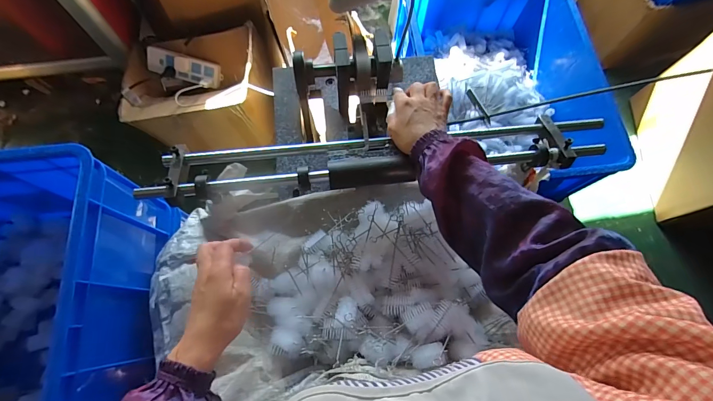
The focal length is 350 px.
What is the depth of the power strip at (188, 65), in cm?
113.9
